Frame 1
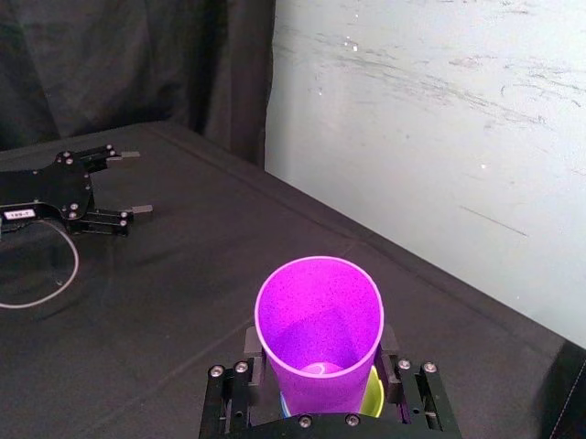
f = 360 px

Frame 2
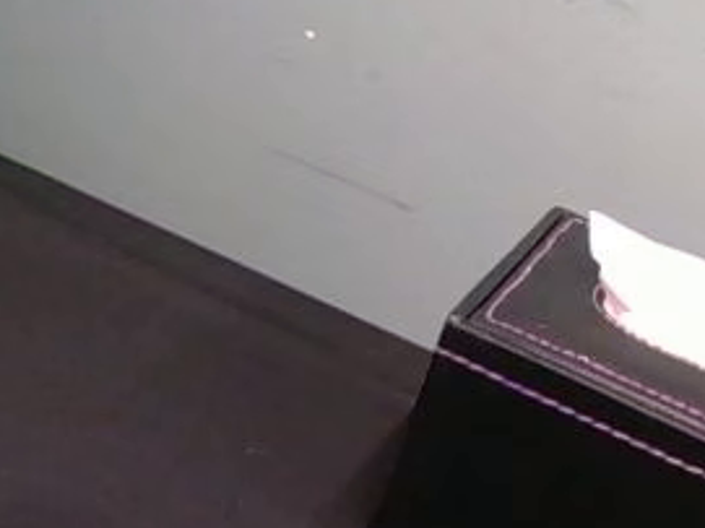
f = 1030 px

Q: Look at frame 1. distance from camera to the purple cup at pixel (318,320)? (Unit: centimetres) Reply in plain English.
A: The purple cup at pixel (318,320) is at a depth of 19.4 cm.
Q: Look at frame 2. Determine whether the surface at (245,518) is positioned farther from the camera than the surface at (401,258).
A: No.
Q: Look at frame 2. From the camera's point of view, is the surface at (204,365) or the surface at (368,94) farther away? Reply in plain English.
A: Between the surface at (204,365) and the surface at (368,94), the one that lies farther from the camera is the surface at (368,94).
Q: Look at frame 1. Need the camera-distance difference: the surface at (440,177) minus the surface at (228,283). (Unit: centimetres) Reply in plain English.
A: Along the optical axis, the surface at (440,177) is offset behind the surface at (228,283) by 27.4 cm.
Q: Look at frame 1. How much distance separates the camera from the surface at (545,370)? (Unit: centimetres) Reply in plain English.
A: Measured from the camera, the surface at (545,370) is 34.7 cm away.
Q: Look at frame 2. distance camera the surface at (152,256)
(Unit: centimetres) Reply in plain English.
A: The z-distance from the camera to the surface at (152,256) is 46.5 cm.
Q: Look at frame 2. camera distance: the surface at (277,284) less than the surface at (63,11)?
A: Yes.
